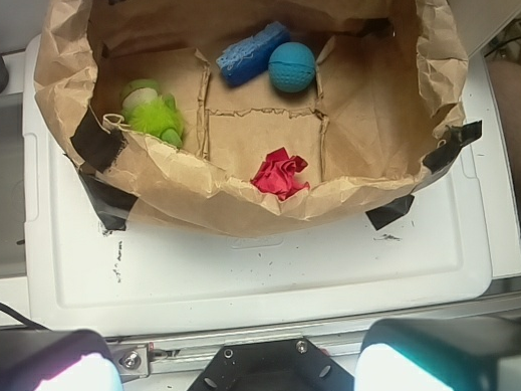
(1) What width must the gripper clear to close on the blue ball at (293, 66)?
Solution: approximately 39 millimetres
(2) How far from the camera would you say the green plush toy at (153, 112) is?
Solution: approximately 269 millimetres
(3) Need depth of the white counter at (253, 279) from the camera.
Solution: approximately 287 millimetres
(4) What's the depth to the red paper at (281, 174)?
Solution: approximately 257 millimetres
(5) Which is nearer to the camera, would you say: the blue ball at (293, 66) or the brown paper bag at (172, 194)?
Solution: the brown paper bag
